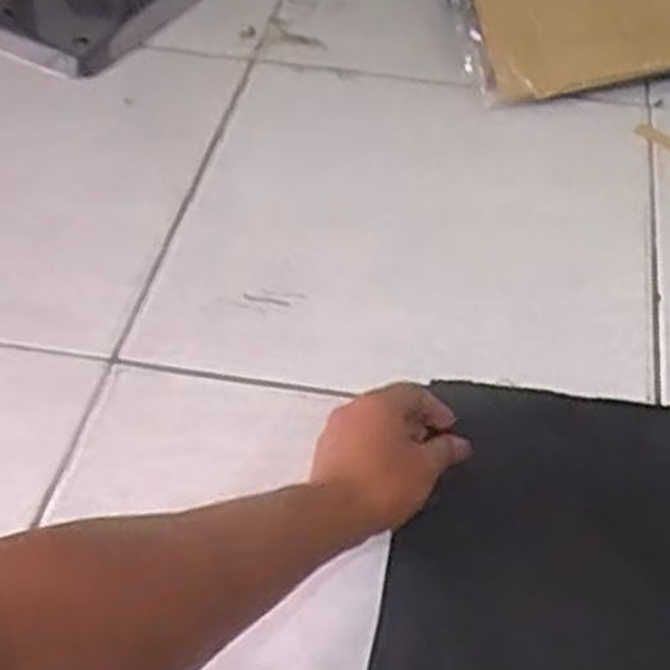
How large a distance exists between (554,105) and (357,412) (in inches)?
18.31

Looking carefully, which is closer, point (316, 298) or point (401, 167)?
point (316, 298)

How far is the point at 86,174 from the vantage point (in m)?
0.817

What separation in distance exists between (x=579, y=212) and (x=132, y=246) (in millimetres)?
377

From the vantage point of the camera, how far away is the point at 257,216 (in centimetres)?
80.5

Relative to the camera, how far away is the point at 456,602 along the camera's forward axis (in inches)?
22.07

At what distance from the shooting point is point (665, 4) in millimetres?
907

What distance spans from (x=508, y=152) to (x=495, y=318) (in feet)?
0.701

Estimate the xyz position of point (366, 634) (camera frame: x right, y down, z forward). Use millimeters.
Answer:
(19, 177, 548)

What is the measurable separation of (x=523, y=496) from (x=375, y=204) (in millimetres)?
316

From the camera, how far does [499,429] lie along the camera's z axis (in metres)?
0.623

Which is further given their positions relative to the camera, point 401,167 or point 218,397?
point 401,167

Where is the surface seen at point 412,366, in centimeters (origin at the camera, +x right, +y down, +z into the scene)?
(5.6, 2.2, 66.2)

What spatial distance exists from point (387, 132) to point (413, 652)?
0.493 meters

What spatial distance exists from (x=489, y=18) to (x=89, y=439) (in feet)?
1.834

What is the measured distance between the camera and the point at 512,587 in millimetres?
567

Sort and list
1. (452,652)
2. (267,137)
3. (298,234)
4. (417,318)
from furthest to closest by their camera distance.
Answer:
(267,137) > (298,234) > (417,318) > (452,652)

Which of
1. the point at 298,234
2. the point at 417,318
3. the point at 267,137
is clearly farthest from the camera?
the point at 267,137

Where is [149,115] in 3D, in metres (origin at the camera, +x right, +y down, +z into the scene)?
(-0.170, -0.202, 0.866)

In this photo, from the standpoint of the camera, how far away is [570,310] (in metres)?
0.705

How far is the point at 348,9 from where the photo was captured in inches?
40.17

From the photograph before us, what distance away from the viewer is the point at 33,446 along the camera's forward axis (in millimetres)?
641

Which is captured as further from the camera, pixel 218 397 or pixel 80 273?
pixel 80 273
